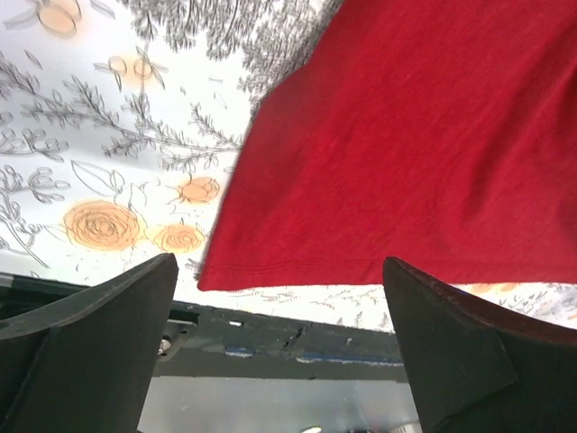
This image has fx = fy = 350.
Of the spot at pixel x=299, y=18 and the spot at pixel x=93, y=154, the one in front from the camera's view is the spot at pixel x=299, y=18.
Of the two, the spot at pixel x=496, y=65 and the spot at pixel x=237, y=330, the one nearest the camera is the spot at pixel x=496, y=65.
Along the optical axis, the spot at pixel x=261, y=389 is offset behind the spot at pixel x=348, y=294 by 13.0 centimetres.
In this image, the depth of the spot at pixel x=420, y=289 is roughly 10.8 centimetres.
The spot at pixel x=261, y=389 and the spot at pixel x=348, y=294 sit about 21.2 centimetres from each other.
